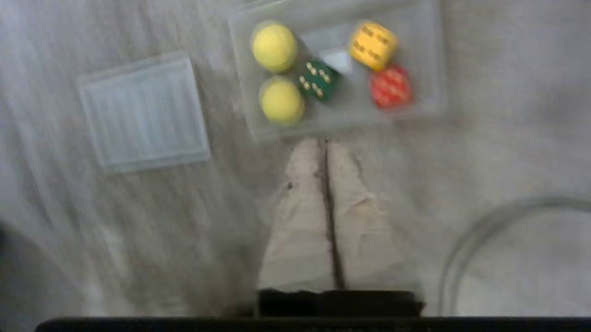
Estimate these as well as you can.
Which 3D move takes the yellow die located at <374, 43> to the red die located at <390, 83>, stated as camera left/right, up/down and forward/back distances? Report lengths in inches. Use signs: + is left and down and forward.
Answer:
-0.9, +2.0, +0.2
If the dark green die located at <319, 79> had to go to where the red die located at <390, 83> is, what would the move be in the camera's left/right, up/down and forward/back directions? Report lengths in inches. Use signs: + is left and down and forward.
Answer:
-3.6, +0.5, -1.0
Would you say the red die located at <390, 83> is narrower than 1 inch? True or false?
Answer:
False
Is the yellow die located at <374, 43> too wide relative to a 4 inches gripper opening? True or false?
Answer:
False
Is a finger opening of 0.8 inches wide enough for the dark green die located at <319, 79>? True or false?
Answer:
False
